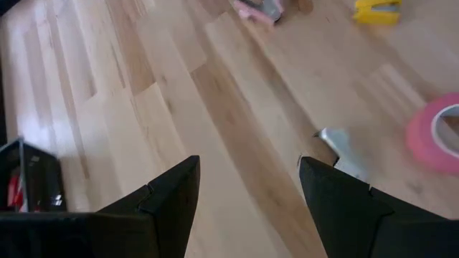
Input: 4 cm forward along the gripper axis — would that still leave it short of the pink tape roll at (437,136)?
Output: yep
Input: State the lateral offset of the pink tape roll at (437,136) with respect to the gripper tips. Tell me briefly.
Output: 14.3 cm right to line up with the pink tape roll at (437,136).
